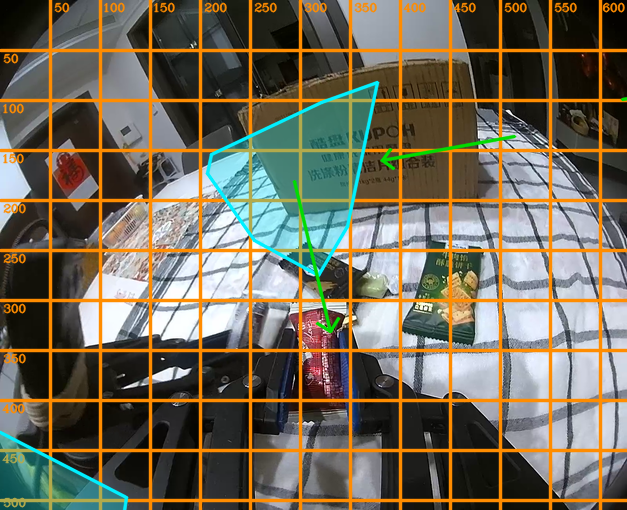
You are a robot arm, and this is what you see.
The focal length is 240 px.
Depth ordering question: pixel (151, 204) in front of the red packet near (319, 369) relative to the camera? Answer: No.
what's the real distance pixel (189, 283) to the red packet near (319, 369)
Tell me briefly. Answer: It's about 26.3 cm.
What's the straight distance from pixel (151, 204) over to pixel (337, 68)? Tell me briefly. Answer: Roughly 130.5 cm.
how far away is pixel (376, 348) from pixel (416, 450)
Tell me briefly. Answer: Straight line: 11.5 cm.
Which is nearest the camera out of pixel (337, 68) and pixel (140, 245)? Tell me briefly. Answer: Pixel (140, 245) is the nearer one.
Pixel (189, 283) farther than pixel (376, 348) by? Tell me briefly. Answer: 13.9 cm more distance.
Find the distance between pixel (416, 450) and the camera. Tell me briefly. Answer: Somewhere near 4.6 cm.
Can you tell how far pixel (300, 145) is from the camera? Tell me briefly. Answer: 22.1 cm, roughly.
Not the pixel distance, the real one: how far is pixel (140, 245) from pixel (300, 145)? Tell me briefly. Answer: Looks like 56.9 cm.
